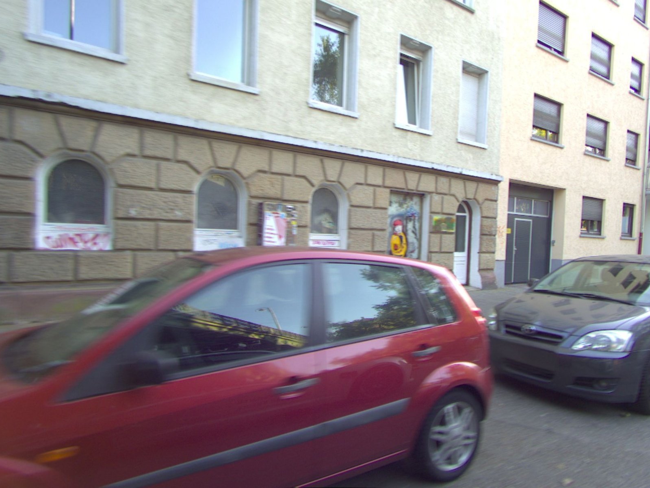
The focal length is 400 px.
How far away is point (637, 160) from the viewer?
1617cm

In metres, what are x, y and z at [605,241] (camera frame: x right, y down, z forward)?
(10.66, -0.08, 14.97)

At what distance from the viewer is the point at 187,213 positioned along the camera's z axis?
265 inches

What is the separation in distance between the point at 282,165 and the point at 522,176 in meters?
8.00

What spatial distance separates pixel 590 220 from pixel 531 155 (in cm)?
512

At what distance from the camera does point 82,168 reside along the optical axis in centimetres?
624

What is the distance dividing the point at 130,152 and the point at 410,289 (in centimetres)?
538

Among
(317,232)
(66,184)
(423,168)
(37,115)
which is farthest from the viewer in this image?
(423,168)

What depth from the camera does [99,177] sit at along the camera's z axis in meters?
6.28

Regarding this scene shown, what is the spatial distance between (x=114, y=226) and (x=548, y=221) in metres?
13.0

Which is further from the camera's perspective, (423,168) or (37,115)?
(423,168)

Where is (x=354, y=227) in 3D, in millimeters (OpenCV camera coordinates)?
(632, -342, 8678)

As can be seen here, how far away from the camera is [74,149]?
5931mm

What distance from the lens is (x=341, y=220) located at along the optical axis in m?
8.61

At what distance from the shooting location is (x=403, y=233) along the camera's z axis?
979 cm

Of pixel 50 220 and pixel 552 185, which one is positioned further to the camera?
pixel 552 185

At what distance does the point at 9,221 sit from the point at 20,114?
1.40m

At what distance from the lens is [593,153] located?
14303mm

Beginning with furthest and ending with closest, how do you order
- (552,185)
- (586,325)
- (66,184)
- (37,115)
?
(552,185) > (66,184) > (37,115) > (586,325)

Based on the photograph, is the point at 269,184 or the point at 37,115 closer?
the point at 37,115

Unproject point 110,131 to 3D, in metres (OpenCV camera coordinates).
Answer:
(-3.20, -1.61, 6.08)

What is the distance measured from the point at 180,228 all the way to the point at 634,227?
711 inches

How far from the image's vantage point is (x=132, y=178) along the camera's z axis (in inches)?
247
